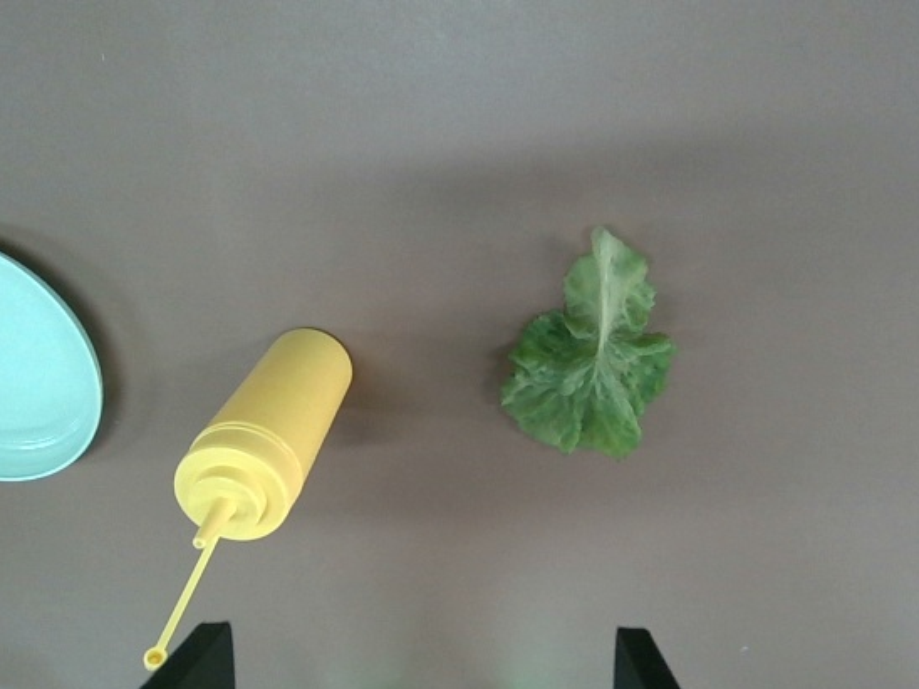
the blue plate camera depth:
48.8 centimetres
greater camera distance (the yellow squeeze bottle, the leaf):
the leaf
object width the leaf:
10.7 centimetres
